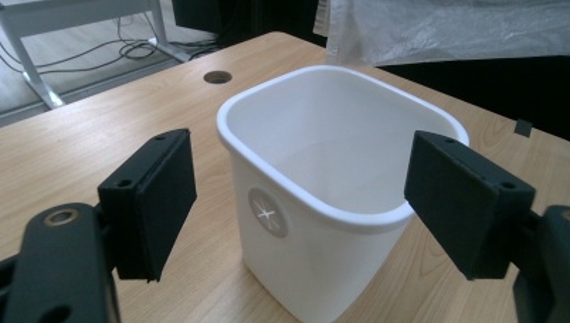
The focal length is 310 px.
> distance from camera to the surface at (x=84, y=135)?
Around 396 mm.
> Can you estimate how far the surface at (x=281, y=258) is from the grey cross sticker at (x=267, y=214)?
Around 39 mm.
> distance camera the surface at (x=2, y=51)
Around 1785 mm.
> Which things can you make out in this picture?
I can see a white bin with a round grey mark, a wood-look tabletop with a round hole, two black gripper fingers, a translucent plastic sheet, and some cables and a pale metal frame on the floor.
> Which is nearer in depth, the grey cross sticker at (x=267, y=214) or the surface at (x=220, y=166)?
The grey cross sticker at (x=267, y=214).
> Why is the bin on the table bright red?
The bin isn't red; it's white.
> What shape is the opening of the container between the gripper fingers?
A rounded rectangle
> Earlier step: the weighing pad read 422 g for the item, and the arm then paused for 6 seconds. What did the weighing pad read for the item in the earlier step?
The weighing pad read 422 g.
